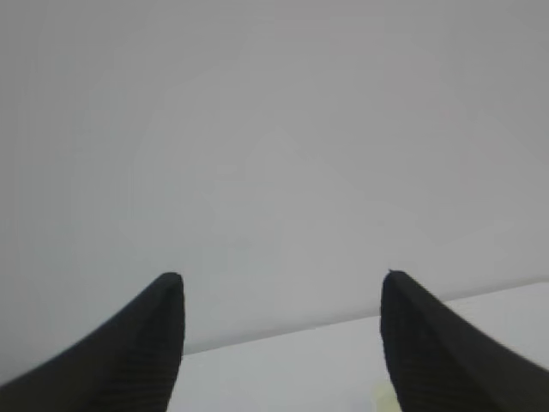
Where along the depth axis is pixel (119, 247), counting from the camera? 25 inches.
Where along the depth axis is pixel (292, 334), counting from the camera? 29 inches.
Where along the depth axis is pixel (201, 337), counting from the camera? 28 inches.
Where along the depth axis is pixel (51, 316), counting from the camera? 26 inches.
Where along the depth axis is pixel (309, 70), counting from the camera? 23 inches.
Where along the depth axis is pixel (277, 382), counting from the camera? 25 inches.
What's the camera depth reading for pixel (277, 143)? 24 inches.
